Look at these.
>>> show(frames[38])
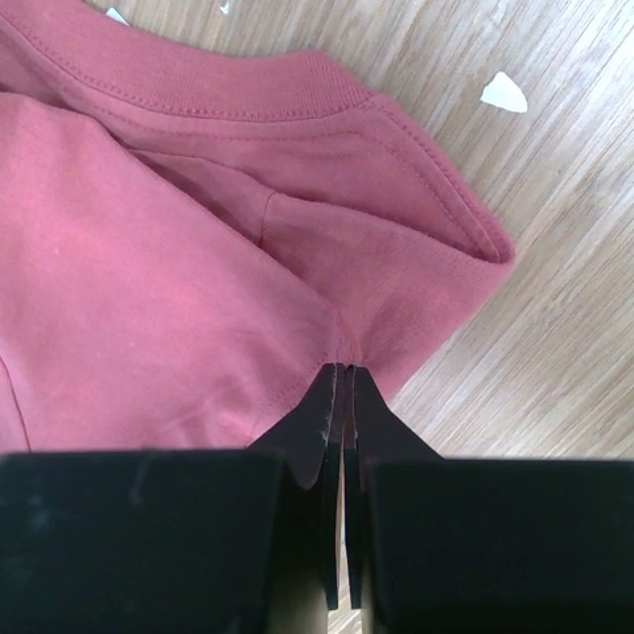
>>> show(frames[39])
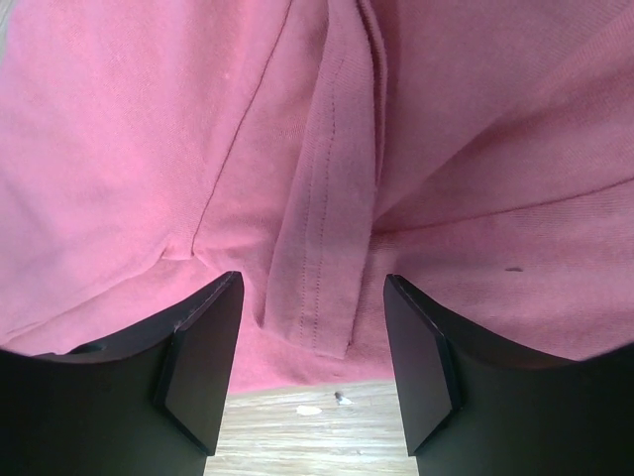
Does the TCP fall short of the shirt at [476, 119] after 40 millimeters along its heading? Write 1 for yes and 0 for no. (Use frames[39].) 0
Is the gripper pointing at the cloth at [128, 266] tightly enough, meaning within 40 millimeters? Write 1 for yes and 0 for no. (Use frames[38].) 0
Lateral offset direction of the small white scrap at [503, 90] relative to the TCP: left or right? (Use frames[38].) right
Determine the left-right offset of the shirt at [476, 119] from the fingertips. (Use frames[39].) 51 millimeters right
